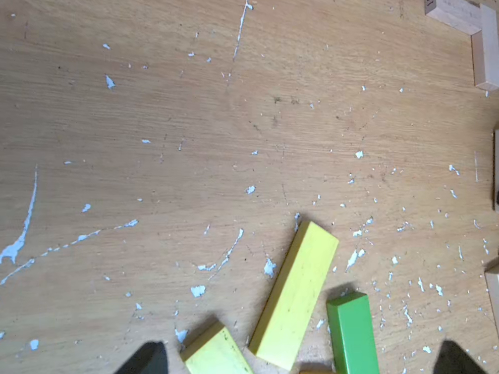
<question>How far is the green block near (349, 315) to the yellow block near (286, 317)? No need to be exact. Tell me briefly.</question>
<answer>approx 5 cm</answer>
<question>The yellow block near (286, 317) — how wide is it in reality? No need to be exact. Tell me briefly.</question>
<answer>Maybe 3 cm.</answer>
